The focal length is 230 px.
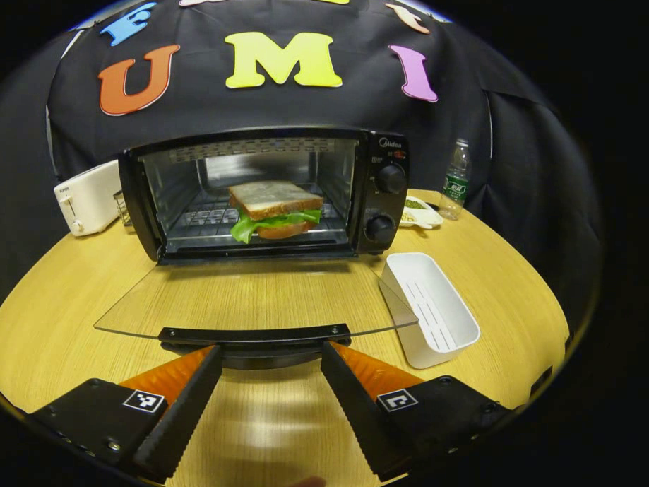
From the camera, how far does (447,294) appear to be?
0.222 m

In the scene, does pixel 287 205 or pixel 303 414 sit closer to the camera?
pixel 303 414

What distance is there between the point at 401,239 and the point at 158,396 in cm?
39.3

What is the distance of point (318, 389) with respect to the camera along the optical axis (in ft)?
0.511

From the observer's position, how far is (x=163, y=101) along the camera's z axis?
383 mm

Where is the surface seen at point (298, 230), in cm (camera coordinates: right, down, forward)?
(-3.1, -1.8, 26.5)

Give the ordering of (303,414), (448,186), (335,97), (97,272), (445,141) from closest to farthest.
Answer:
(303,414)
(97,272)
(448,186)
(335,97)
(445,141)

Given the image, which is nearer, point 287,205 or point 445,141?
point 287,205

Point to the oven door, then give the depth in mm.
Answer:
(255, 296), 244 mm

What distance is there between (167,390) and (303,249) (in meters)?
0.237

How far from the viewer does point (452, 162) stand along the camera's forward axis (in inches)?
16.30

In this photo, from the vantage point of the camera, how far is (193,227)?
282 millimetres

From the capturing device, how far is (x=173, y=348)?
12.0cm

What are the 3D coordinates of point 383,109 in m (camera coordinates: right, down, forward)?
(0.210, -0.459, 0.562)

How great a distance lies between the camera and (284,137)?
0.201 metres

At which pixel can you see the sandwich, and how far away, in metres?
(274, 209), 0.249 metres

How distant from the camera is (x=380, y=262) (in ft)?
1.061

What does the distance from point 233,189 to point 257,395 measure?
0.292 metres

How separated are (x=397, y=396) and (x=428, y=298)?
210mm
